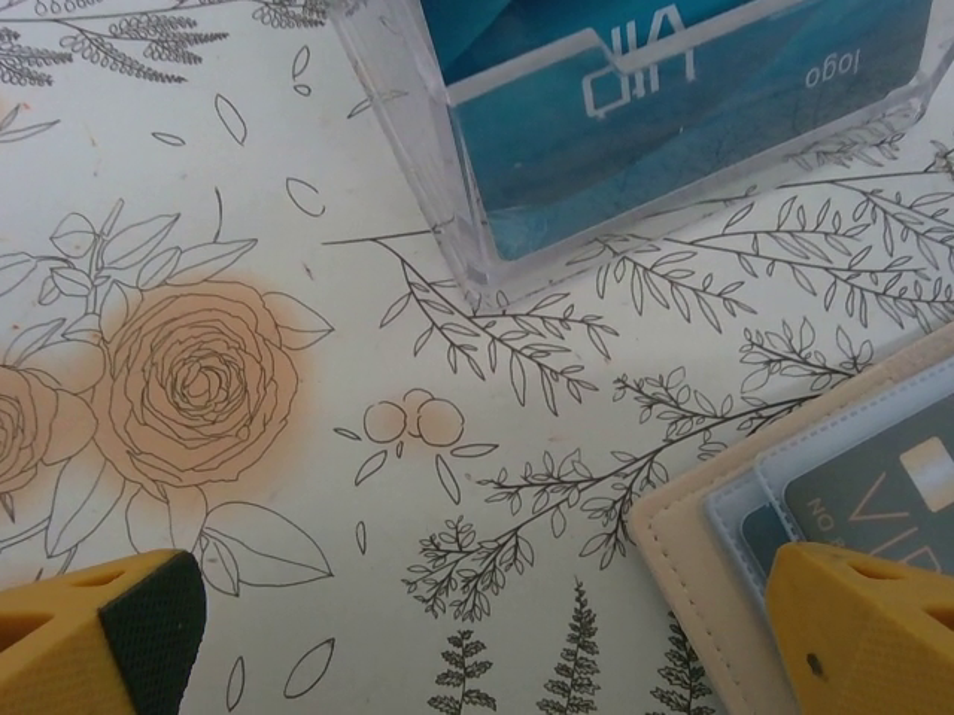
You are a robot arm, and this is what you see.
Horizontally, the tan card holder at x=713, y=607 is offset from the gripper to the right.
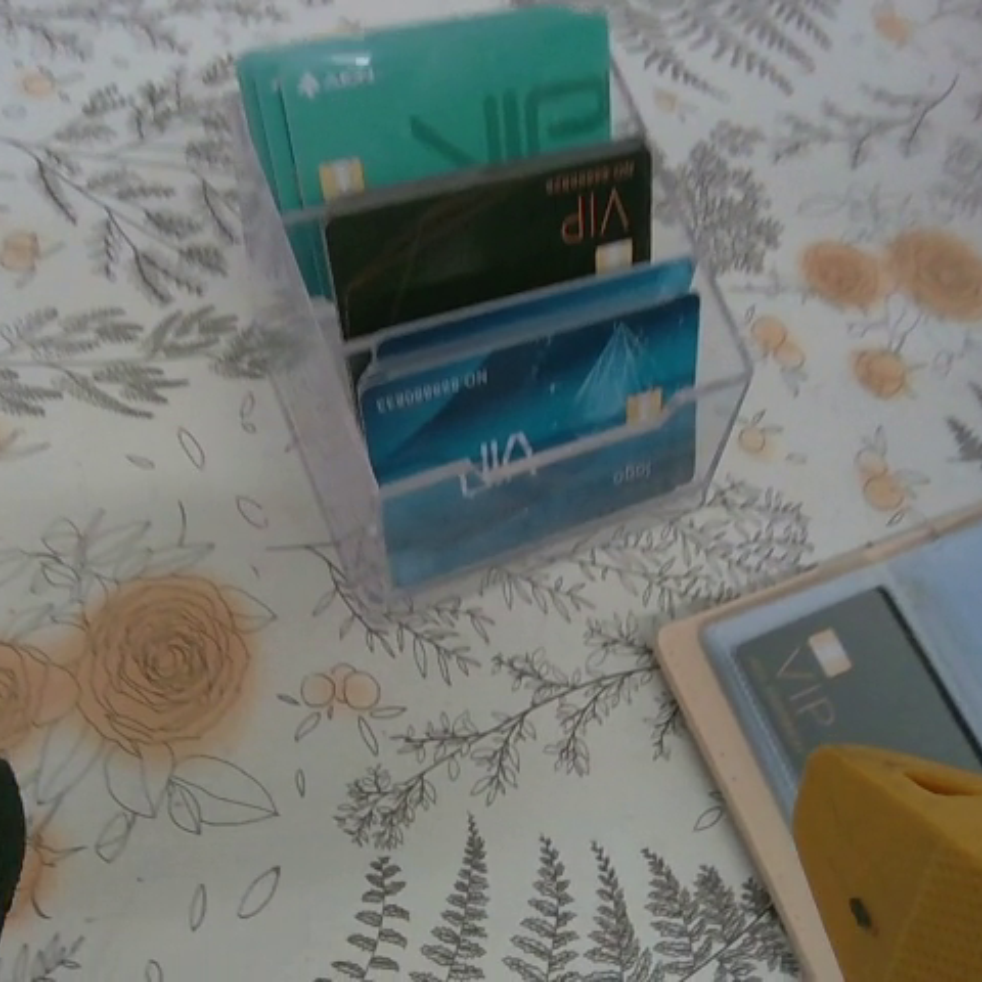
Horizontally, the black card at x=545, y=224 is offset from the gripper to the right.
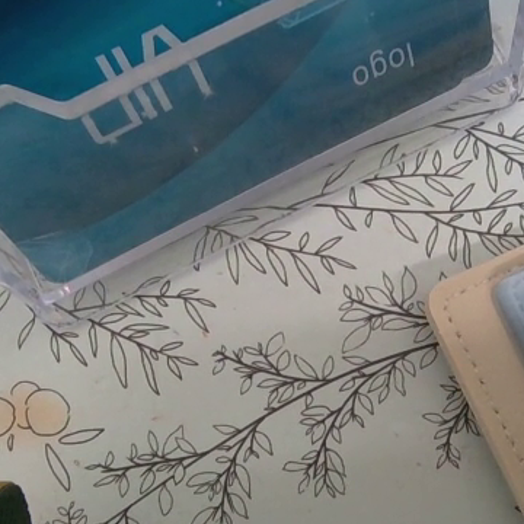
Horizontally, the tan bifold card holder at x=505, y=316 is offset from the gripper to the right.
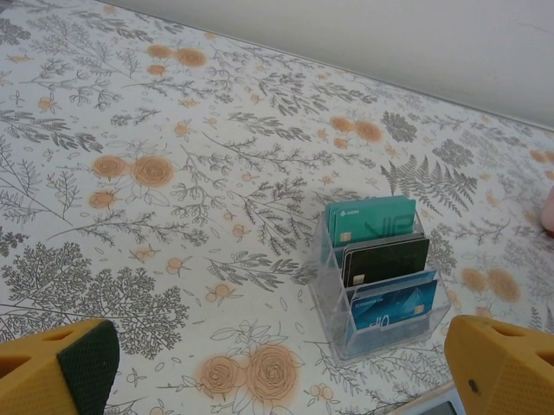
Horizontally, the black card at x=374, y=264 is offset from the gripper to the right.
